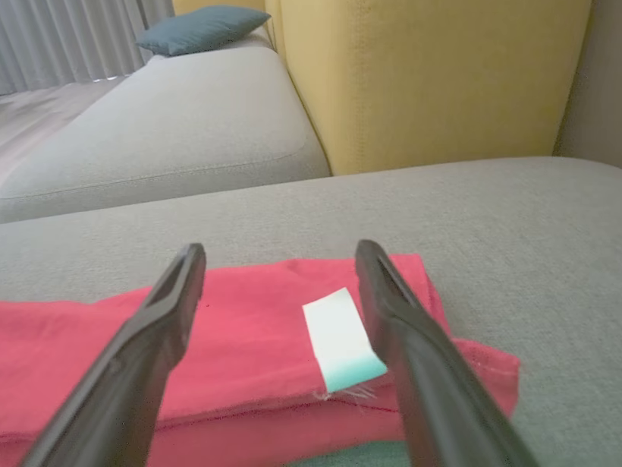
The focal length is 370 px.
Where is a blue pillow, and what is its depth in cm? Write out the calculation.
Position in the image: (191, 33)
Opposite edges: (145, 48), (262, 11)
Size in pixels = √((262 − 145)² + (48 − 11)²) = 123 px
True size ≈ 53.3 cm
Distance = focal length × true size / size in pixels = 370 × 53.3 / 123 = 160.3 cm
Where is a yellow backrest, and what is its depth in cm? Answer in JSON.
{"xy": [430, 10], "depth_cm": 41.3}
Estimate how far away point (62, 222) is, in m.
0.388
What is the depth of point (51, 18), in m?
3.197
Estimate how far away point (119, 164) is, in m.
0.587
